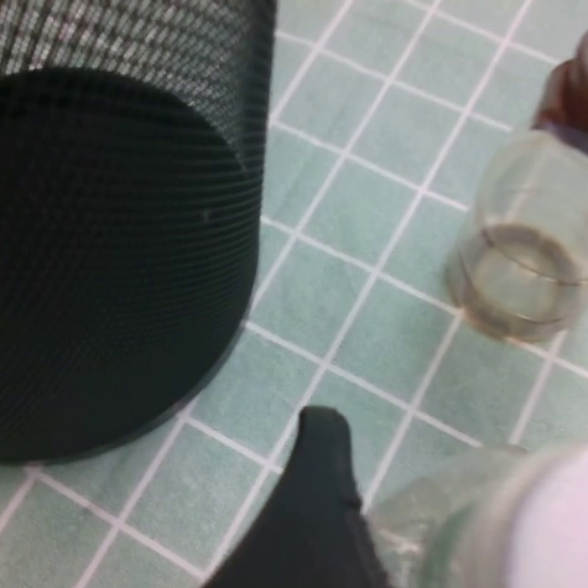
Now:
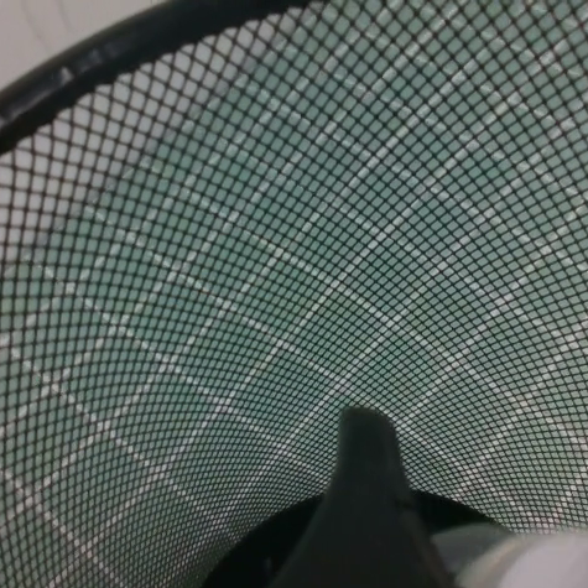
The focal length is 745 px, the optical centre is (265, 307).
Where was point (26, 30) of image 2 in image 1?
out of view
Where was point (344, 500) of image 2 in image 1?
on the gripper
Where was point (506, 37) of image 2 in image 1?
out of view
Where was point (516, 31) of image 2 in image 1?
out of view
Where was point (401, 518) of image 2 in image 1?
on the gripper
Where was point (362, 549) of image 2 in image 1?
on the gripper
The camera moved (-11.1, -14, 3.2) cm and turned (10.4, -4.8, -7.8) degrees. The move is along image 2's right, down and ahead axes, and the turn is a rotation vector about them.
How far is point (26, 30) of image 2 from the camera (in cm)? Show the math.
In image 1: out of view, so can't triangulate
Depth by eye ≈ 37.3 cm
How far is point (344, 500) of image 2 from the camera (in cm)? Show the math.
In image 1: it moves with the camera, so can't triangulate
Depth by eye ≈ 8.6 cm
